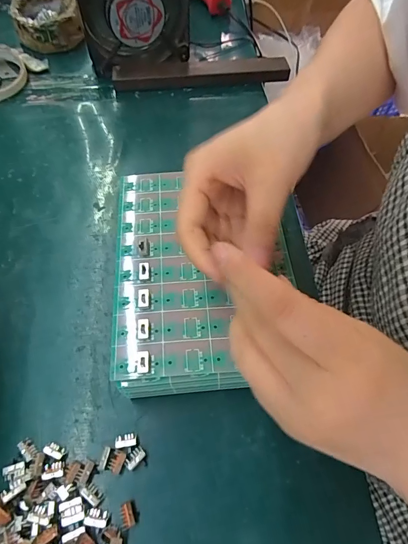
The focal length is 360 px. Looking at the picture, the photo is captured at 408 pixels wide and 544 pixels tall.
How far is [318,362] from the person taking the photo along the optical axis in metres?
0.145

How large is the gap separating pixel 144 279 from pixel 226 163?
9.7 cm

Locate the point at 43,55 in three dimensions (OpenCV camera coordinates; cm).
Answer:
(-20.3, -27.3, 43.5)

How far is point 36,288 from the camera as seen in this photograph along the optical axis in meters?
0.289

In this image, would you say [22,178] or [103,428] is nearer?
[103,428]

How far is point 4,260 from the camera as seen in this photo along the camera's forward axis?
301mm

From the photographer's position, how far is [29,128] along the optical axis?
378 mm

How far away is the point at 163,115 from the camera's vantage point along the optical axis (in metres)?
0.397

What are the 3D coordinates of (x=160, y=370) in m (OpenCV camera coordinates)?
(-0.027, 0.060, 0.220)

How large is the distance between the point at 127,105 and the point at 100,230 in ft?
0.579

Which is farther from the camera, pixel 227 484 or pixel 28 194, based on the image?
pixel 28 194

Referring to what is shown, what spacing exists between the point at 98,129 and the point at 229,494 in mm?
360

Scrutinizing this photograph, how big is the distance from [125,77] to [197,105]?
0.089 meters

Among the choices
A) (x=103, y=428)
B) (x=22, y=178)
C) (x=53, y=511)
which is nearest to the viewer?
(x=53, y=511)

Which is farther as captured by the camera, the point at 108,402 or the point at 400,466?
the point at 108,402

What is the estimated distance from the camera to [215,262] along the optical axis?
0.668 feet

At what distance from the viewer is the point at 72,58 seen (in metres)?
0.442

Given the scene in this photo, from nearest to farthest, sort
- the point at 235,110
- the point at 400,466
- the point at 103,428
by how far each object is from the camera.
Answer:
1. the point at 400,466
2. the point at 103,428
3. the point at 235,110

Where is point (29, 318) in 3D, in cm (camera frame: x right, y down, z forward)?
(-13.7, 3.6, 27.6)

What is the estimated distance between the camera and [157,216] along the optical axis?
10.91 inches

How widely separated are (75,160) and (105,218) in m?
0.083

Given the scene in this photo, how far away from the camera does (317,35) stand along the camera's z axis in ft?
2.576

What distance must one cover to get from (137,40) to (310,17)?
23.97 inches
